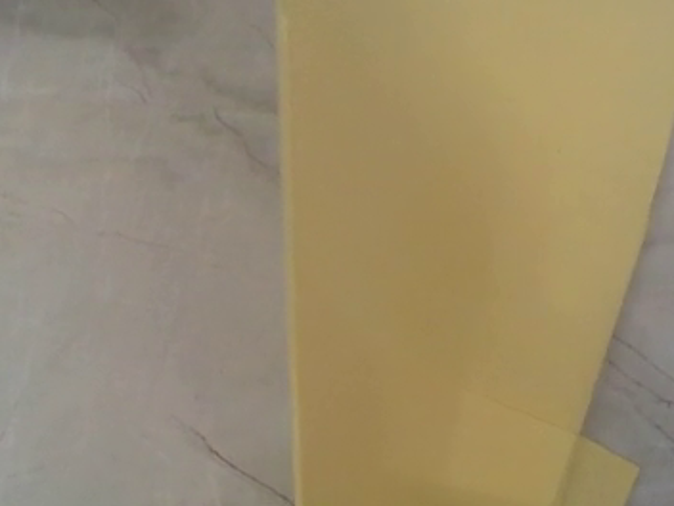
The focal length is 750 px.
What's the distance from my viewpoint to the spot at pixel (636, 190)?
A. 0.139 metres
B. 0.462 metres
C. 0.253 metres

A. 0.139 metres

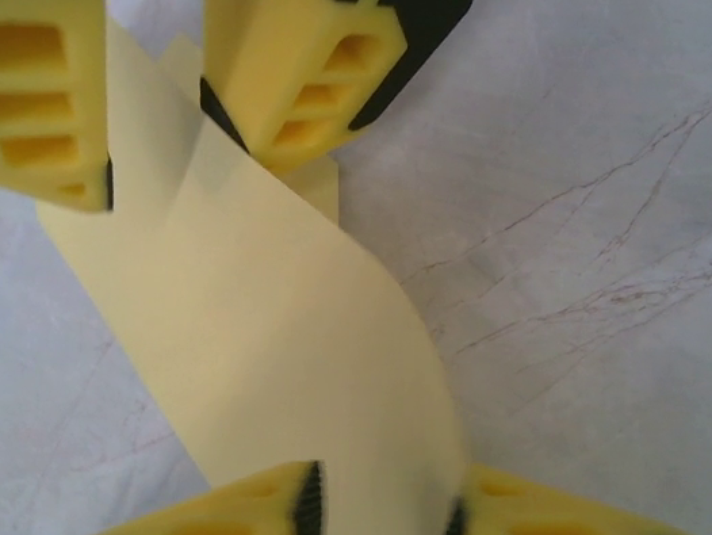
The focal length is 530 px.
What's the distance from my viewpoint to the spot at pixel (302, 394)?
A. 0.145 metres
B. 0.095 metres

A. 0.145 metres

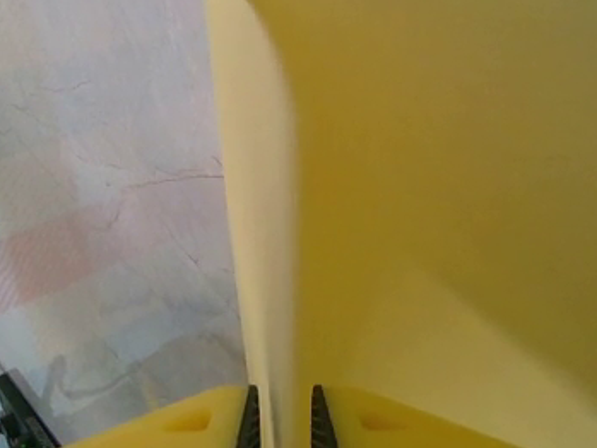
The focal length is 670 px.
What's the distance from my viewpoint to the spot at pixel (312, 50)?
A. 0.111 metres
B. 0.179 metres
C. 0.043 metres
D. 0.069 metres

A. 0.111 metres

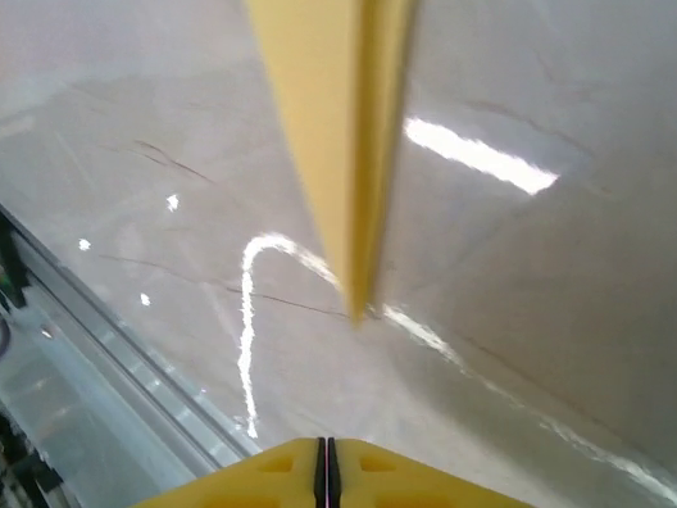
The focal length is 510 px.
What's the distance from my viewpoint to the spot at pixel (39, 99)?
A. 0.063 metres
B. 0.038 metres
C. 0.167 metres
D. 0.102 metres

C. 0.167 metres

